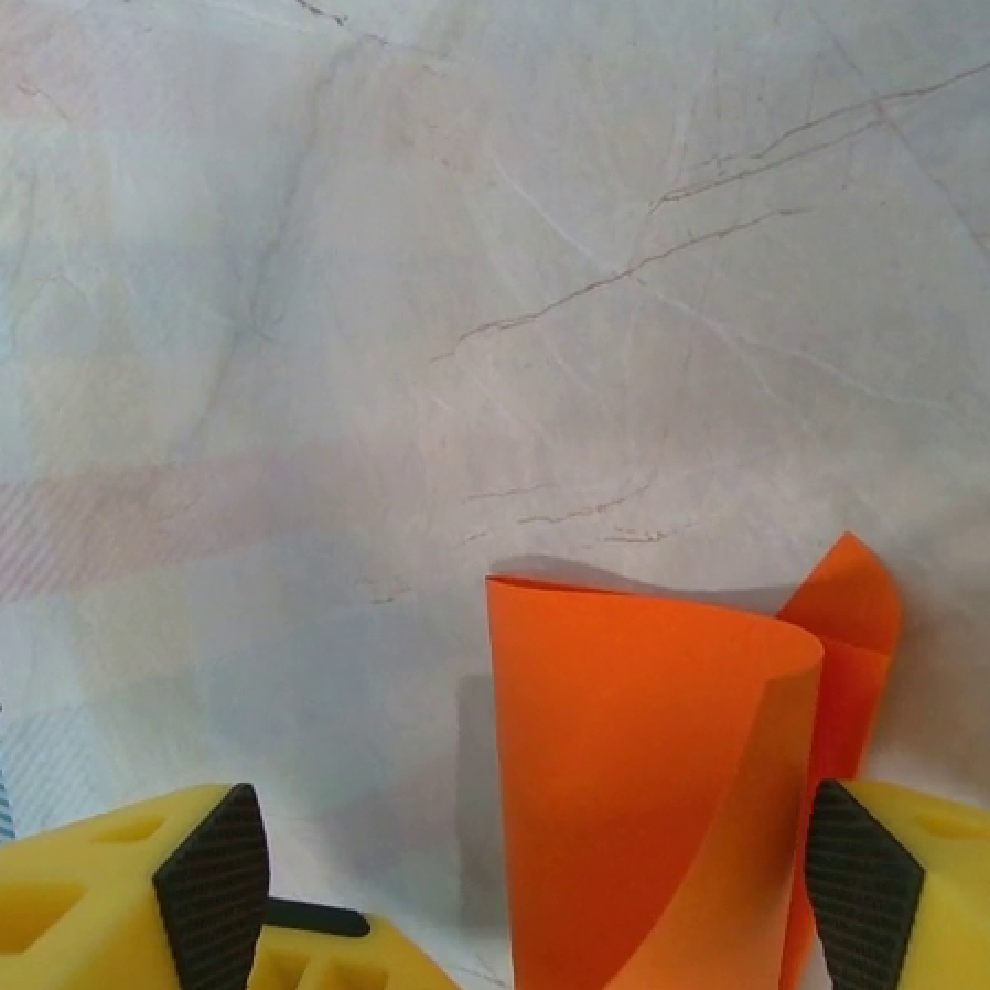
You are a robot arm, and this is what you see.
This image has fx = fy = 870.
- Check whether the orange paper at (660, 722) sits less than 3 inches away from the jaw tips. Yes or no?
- yes
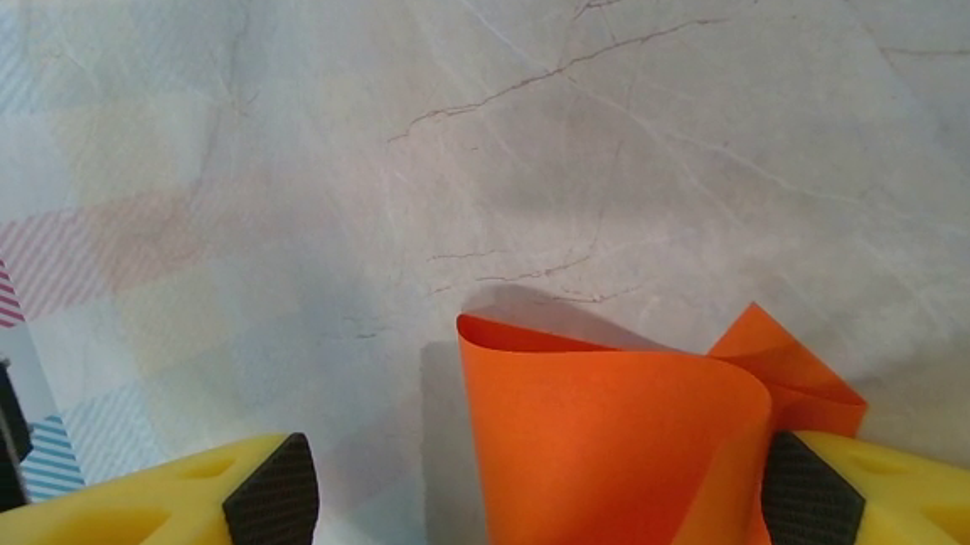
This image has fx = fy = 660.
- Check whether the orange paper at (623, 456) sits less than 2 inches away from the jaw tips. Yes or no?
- yes
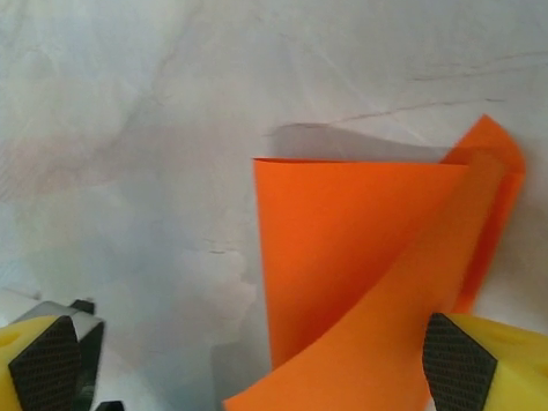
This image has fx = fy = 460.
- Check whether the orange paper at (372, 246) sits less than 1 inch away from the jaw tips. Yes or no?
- no
